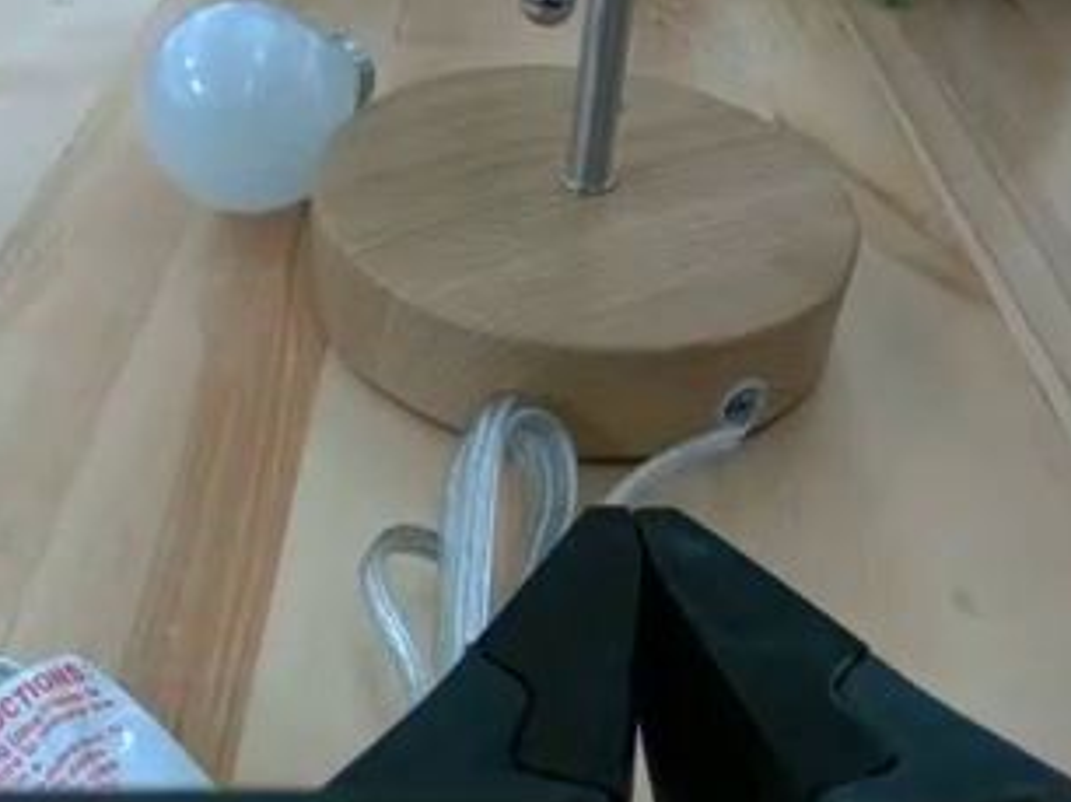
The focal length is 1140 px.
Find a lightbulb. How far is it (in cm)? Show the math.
Location: (253, 103)
Edge pixels: (198, 201), (293, 10)
Size in pixels = √((293 − 198)² + (201 − 10)²) = 213 px
Actual size ≈ 5.9 cm
Distance from the camera = focal length × actual size / size in pixels = 1140 × 5.9 / 213 = 31.6 cm
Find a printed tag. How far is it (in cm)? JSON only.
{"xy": [19, 737], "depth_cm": 17.7}
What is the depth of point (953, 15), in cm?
50.2
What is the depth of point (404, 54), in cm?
42.3
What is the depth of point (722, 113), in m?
0.33
